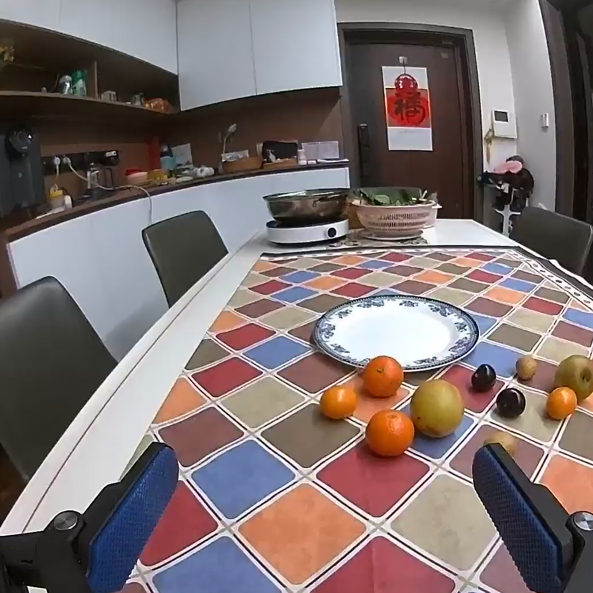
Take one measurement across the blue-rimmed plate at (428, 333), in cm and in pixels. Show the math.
Real size ~ 21.7 cm
Edge pixels: (315, 325), (478, 339)
Size in the image = sqrt((478 - 315)**2 + (339 - 325)**2) = 164 px
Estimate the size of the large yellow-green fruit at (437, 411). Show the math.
Real size ~ 4.9 cm
Edge pixels: (437, 379), (437, 437)
Size in the image = 437 - 379 = 58 px
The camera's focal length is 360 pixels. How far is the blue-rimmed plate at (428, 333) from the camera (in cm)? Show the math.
Depth = focal length * real size / size in the image = 360 * 21.7 / 164 = 47.6 cm
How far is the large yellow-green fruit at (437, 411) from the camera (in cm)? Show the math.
Depth = focal length * real size / size in the image = 360 * 4.9 / 58 = 30.4 cm
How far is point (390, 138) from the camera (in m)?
2.238
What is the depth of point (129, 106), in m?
1.333
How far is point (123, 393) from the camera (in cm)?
39.6
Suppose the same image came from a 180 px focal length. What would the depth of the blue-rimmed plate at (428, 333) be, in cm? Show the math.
Depth = focal length * real size / size in the image = 180 * 21.7 / 164 = 23.8 cm
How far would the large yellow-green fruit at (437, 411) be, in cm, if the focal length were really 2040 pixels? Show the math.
Depth = focal length * real size / size in the image = 2040 * 4.9 / 58 = 172.3 cm
